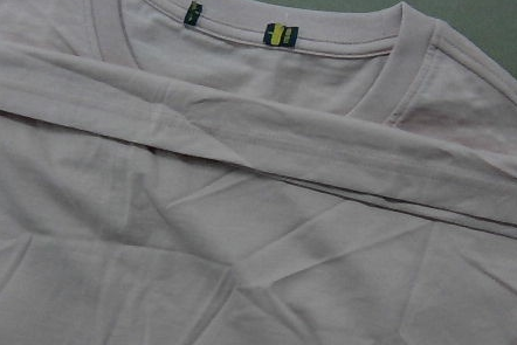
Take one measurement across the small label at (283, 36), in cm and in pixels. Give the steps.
Physical size ≈ 1.7 cm
Opposite edges: (264, 31), (295, 39)
Size in the image = sqrt((295 - 264)^2 + (39 - 31)^2) = 32 px
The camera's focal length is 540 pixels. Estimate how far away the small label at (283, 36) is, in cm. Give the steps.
Depth = focal length * physical size / size in the image = 540 * 1.7 / 32 = 28.7 cm
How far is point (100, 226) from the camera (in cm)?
29.7
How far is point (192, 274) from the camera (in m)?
0.288
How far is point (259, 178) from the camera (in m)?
0.285
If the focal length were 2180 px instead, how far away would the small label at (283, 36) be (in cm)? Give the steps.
Depth = focal length * physical size / size in the image = 2180 * 1.7 / 32 = 115.8 cm
